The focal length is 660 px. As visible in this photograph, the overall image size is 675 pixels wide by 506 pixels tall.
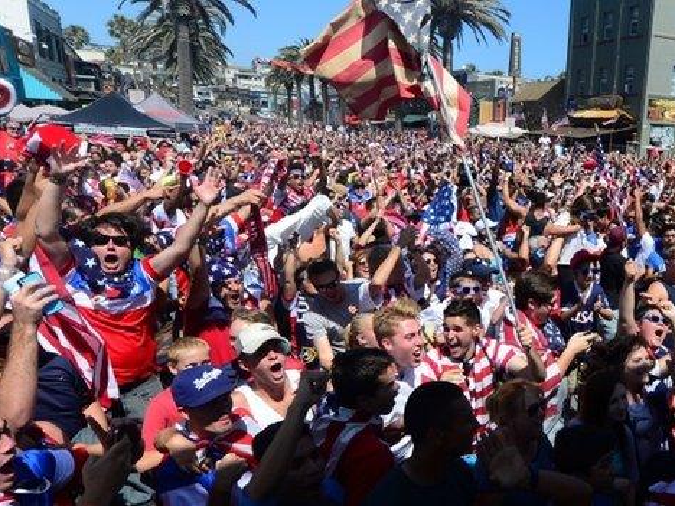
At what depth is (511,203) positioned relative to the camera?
8.15 meters

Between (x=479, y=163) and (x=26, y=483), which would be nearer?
(x=26, y=483)

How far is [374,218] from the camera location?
277 inches

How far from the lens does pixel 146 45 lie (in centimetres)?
3500

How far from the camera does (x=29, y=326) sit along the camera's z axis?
2388mm

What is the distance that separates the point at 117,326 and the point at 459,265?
3093 millimetres

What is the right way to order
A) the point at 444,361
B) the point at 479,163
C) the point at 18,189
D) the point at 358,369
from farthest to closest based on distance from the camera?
1. the point at 479,163
2. the point at 18,189
3. the point at 444,361
4. the point at 358,369

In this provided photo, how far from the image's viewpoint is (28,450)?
91.9 inches

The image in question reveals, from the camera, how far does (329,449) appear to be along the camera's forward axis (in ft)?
8.60

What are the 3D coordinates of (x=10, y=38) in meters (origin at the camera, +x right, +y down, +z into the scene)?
(-16.24, -10.69, 33.46)

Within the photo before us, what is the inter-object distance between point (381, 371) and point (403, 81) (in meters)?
2.58

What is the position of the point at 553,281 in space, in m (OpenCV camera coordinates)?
(1.47, 0.20, 4.49)

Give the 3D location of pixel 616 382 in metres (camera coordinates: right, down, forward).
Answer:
(1.31, 0.61, 3.09)

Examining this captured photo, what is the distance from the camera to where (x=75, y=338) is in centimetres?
333

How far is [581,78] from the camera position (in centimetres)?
3870

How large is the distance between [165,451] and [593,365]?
233cm

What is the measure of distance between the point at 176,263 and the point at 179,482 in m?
1.50

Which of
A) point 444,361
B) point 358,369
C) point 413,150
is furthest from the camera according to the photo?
point 413,150

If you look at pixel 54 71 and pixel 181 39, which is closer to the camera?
pixel 181 39

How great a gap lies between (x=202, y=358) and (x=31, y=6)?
43.2m

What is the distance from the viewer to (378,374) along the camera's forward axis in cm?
272

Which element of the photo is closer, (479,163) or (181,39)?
(479,163)

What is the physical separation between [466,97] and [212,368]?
9.75 ft
